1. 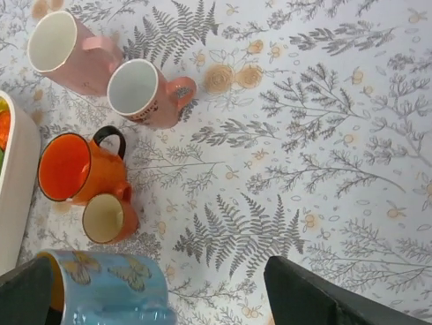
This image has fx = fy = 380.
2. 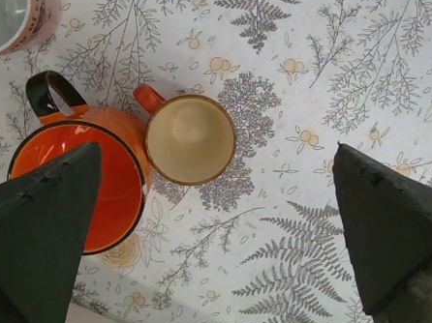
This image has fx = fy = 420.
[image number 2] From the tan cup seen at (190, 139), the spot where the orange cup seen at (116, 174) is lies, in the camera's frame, 0.05 m left, 0.02 m down and 0.01 m back.
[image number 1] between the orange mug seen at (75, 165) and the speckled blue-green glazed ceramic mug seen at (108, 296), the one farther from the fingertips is the orange mug.
